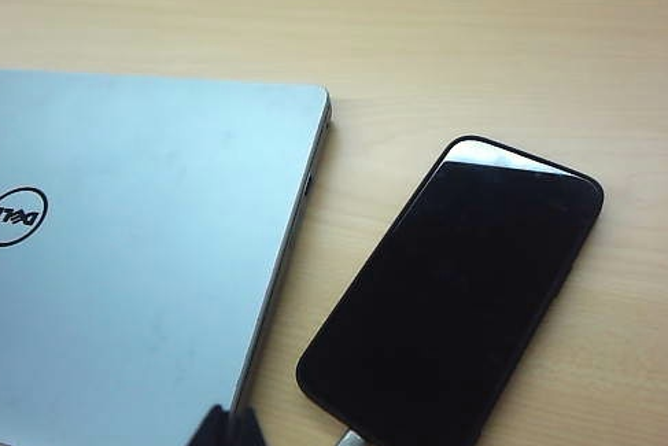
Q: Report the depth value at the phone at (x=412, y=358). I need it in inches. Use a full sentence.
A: In this image, the depth of the phone at (x=412, y=358) is roughly 10.7 in.
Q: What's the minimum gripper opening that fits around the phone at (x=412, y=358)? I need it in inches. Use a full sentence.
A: Width-wise, the phone at (x=412, y=358) comes in at 3.1 in.
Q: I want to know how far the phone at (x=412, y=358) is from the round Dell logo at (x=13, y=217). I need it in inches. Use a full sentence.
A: Measured in 3D, the distance from the phone at (x=412, y=358) to the round Dell logo at (x=13, y=217) is 9.3 in.
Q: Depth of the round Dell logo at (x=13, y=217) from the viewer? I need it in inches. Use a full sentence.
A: The distance from the camera to the round Dell logo at (x=13, y=217) is 14.1 in.
